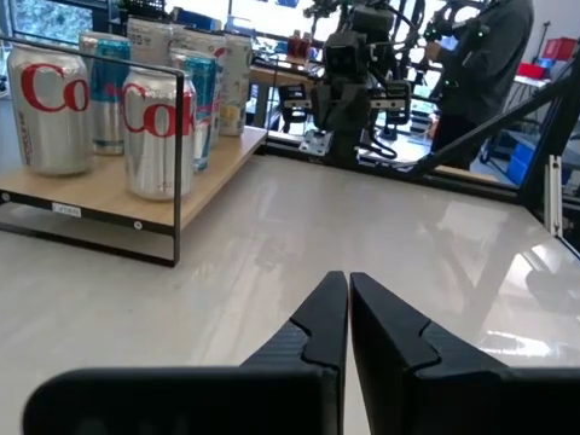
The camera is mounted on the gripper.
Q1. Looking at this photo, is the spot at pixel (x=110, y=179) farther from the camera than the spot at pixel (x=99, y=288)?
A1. yes

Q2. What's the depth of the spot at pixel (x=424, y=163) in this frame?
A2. 727 millimetres

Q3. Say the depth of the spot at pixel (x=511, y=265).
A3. 504 millimetres

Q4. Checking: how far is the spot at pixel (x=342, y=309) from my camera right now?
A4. 80 millimetres

